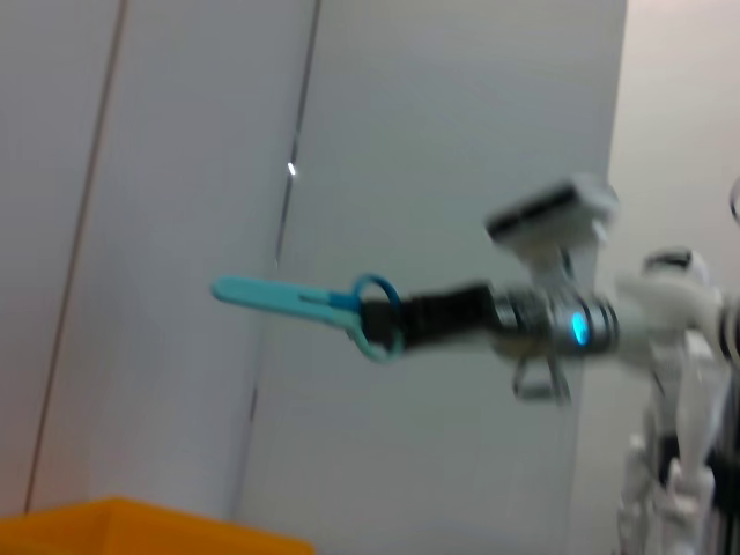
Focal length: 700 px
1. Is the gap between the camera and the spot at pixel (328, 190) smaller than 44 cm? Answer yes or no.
no
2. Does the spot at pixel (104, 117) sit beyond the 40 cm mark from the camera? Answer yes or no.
yes
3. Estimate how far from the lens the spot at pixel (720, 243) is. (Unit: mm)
2529 mm
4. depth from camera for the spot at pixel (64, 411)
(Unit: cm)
56.1 cm
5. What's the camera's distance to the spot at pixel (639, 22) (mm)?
2726 mm
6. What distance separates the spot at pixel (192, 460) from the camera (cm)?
78.5 cm
